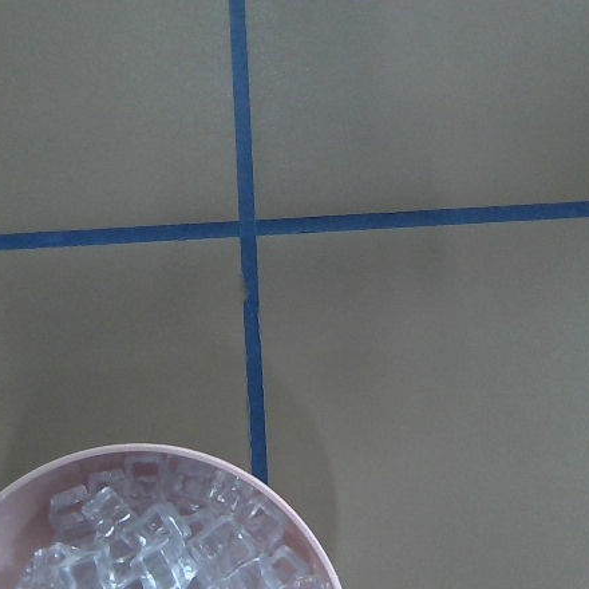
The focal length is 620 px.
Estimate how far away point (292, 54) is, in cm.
39.6
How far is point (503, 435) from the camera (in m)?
0.387
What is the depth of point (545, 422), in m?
0.388
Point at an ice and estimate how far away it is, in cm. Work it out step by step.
Pixel: (87, 576)
Edge pixels: (61, 584), (113, 571)
Span in pixels = sqrt((113 - 61)^2 + (584 - 571)^2) = 54 px
Real span ≈ 2.8 cm
Distance = focal length * real span / span in pixels = 620 * 2.8 / 54 = 32.1 cm
